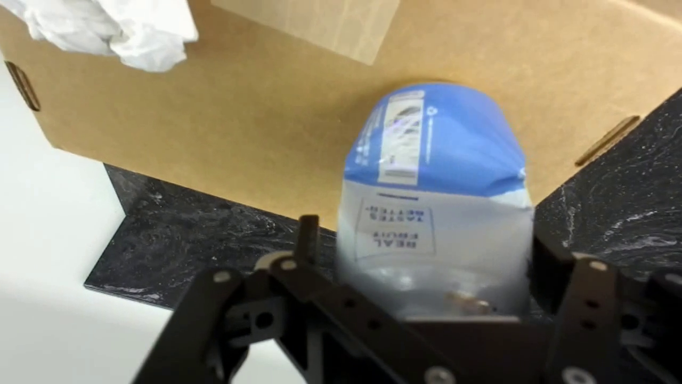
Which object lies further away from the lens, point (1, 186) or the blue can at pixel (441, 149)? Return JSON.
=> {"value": "point (1, 186)"}
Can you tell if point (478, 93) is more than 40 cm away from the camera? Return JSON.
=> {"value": false}
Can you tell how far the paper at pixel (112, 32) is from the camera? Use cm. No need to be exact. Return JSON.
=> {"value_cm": 16}
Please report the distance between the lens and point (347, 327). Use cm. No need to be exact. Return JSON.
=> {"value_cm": 8}
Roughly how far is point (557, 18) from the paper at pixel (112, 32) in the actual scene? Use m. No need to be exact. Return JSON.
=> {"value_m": 0.17}
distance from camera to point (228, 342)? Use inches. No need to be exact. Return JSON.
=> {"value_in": 4}
